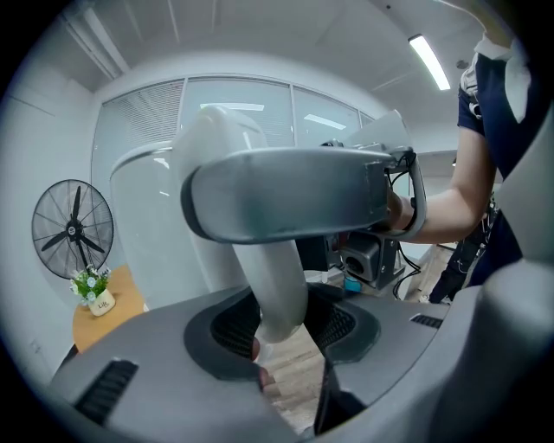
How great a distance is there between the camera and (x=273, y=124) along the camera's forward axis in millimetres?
1068

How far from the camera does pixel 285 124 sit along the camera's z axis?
109.9cm
